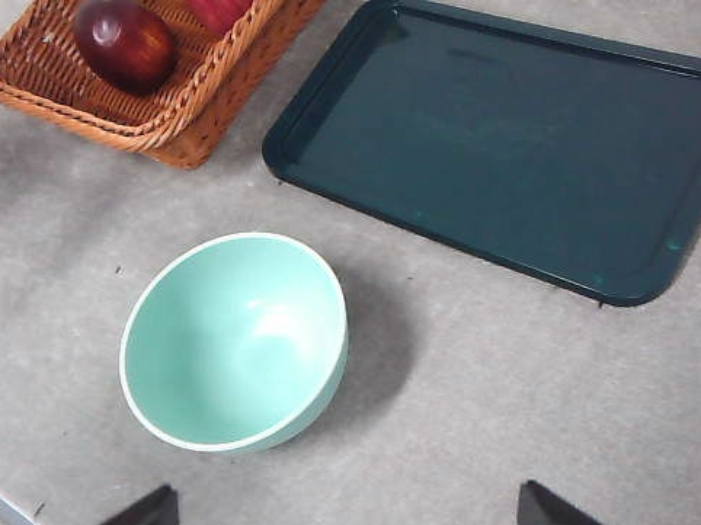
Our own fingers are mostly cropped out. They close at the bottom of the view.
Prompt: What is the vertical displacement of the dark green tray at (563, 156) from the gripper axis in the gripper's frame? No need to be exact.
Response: 4 cm up

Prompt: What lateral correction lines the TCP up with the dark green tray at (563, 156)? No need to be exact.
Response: 12 cm to the right

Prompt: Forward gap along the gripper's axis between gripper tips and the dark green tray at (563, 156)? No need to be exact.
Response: 29 cm

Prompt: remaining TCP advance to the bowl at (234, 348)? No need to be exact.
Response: 25 cm

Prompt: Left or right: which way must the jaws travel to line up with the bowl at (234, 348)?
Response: left

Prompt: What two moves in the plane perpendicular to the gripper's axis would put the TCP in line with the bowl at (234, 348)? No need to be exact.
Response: 7 cm to the left; 7 cm down

